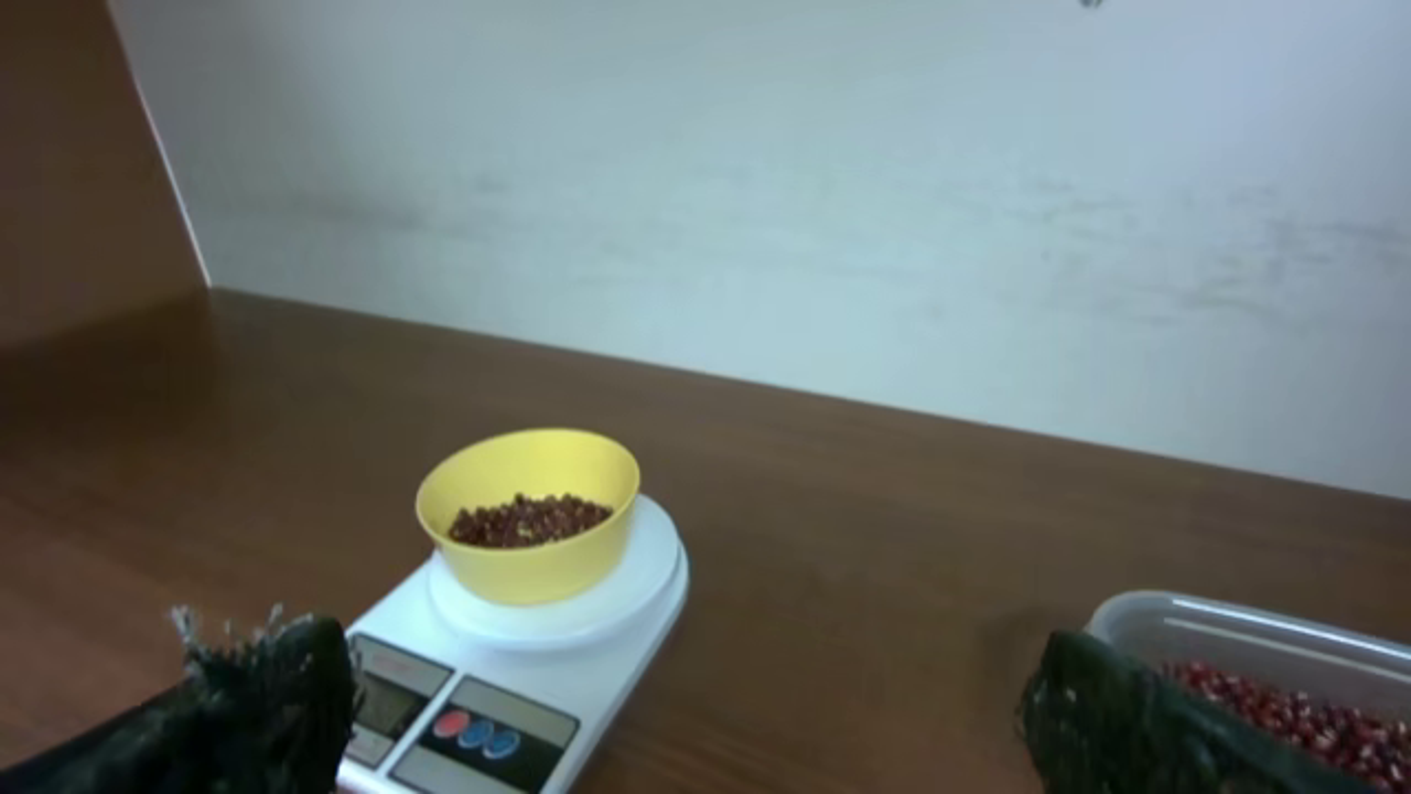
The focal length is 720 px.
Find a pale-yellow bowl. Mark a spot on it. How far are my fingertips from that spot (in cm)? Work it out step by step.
Where the fingertips would meet: at (697, 658), depth: about 9.5 cm
Pale-yellow bowl: at (536, 464), depth: about 44.6 cm
Ahead = object depth - fingertip depth = 44.6 - 9.5 = 35.1 cm
Right of the fingertips: about -10.1 cm
Down from the fingertips: about 0.8 cm
Distance = sqrt(ahead^2 + right^2 + down^2) = sqrt(35.1^2 + (-10.1)^2 + 0.8^2) = 36.5 cm
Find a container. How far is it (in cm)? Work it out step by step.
Pixel: (1295, 653)
Edges: (1247, 677), (1262, 612)
Size in the image = sqrt((1262 - 1247)^2 + (677 - 612)^2) = 67 px
Real size: about 3.0 cm
Distance from the camera = focal length * real size / size in the image = 720 * 3.0 / 67 = 32.2 cm
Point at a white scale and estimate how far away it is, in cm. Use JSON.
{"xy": [497, 682], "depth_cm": 34.8}
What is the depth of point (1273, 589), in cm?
43.8
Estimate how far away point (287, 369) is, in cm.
74.6
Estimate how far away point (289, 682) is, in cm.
8.1
